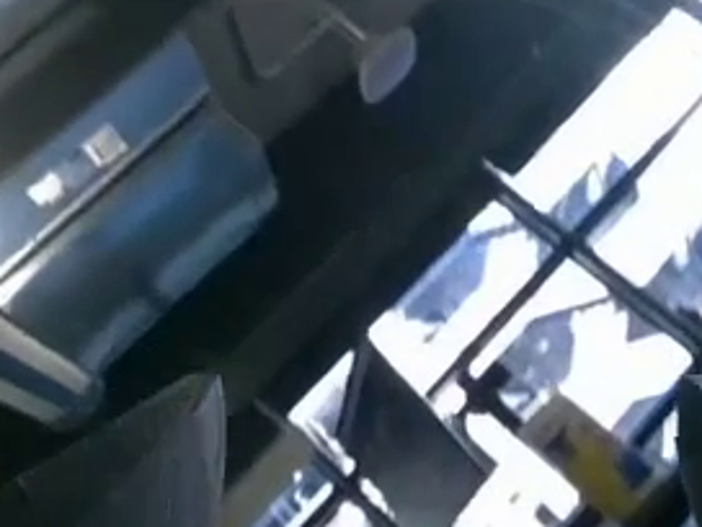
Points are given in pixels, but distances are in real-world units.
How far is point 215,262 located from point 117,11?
984 mm

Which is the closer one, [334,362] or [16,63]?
[16,63]

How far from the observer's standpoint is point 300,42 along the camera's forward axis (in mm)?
2554

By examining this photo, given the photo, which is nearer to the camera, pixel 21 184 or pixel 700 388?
pixel 700 388

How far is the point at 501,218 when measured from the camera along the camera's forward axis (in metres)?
3.040

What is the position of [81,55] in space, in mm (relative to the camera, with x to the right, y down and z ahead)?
(-593, -458, 1874)

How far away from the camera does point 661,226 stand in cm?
296.5

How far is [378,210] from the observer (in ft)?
9.422

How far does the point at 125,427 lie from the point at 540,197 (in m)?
3.068

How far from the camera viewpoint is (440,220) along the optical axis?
9.591ft

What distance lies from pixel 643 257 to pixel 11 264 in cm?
206.5

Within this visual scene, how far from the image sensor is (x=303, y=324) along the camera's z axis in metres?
2.828

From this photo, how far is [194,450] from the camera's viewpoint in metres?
0.094

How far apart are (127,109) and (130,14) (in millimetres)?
238

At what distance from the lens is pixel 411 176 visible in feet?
9.529

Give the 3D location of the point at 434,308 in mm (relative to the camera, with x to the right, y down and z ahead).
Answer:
(303, 162, 3001)

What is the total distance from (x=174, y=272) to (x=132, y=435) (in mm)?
2526

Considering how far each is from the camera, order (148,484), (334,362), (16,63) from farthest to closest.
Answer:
1. (334,362)
2. (16,63)
3. (148,484)

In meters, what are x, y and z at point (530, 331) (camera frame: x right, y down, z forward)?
(0.638, 0.243, 2.959)

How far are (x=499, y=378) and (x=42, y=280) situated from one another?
61.18 inches

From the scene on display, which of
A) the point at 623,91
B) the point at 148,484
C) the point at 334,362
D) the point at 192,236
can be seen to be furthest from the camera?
the point at 623,91

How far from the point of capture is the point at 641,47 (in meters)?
3.087

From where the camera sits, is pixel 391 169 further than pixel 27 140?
Yes
